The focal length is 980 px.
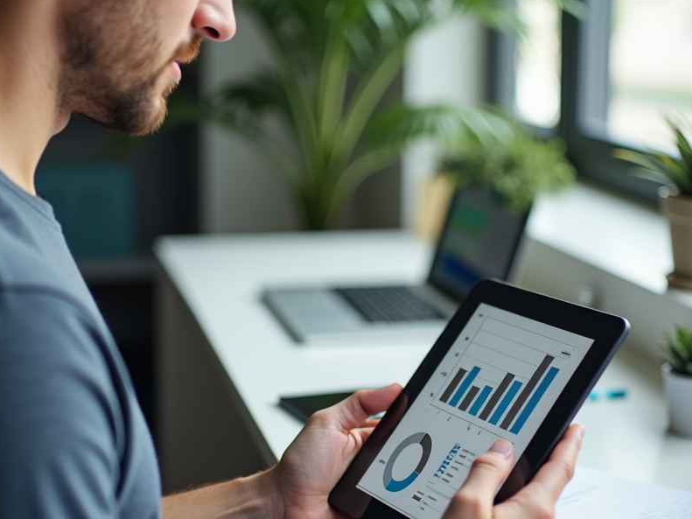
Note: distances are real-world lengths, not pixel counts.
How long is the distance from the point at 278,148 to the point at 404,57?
0.82 m

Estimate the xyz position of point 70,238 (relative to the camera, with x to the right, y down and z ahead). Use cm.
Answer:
(-92, -7, 325)

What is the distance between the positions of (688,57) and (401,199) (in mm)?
843

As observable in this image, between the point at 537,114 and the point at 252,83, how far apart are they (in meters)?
0.77

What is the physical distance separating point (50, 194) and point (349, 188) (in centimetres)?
98

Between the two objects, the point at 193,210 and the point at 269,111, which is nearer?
the point at 269,111

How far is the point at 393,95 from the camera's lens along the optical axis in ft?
9.31

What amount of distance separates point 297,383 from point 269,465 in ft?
0.69

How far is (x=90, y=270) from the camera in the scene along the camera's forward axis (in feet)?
10.6

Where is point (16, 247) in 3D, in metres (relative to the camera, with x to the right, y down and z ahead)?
(-0.20, -0.01, 0.60)

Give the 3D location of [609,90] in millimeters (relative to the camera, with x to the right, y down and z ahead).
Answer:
(616, -395, 2323)

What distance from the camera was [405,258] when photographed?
206cm

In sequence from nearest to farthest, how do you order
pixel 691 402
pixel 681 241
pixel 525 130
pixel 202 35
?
pixel 202 35
pixel 691 402
pixel 681 241
pixel 525 130

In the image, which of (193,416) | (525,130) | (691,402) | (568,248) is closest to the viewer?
(691,402)

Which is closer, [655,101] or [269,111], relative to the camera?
[655,101]

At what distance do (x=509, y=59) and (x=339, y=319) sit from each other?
4.36 feet

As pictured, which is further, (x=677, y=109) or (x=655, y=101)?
(x=655, y=101)

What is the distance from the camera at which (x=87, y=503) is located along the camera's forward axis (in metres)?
0.56

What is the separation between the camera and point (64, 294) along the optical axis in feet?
1.95

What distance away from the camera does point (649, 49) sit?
87.7 inches

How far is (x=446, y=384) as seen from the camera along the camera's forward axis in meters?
0.95

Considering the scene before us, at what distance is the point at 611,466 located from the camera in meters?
1.08

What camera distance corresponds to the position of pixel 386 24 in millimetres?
2292
